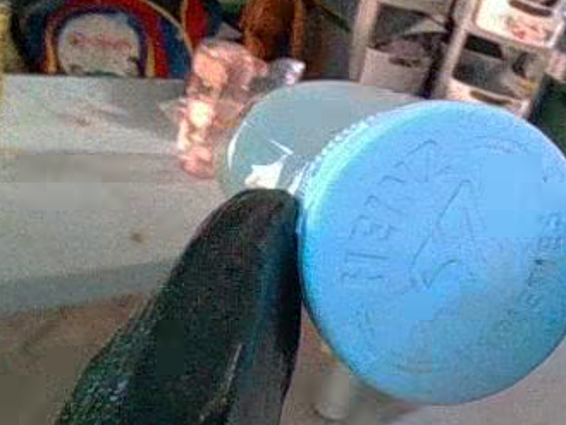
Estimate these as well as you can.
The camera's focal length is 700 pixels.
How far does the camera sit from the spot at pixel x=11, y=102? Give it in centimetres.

103.3 cm

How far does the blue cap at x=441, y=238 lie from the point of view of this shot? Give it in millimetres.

87 mm

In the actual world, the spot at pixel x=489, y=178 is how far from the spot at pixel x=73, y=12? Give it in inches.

51.5 in

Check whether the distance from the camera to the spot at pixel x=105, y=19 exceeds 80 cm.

yes

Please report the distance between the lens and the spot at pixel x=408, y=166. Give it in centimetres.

8.6 cm

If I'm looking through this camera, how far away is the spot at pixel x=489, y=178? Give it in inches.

3.4 in

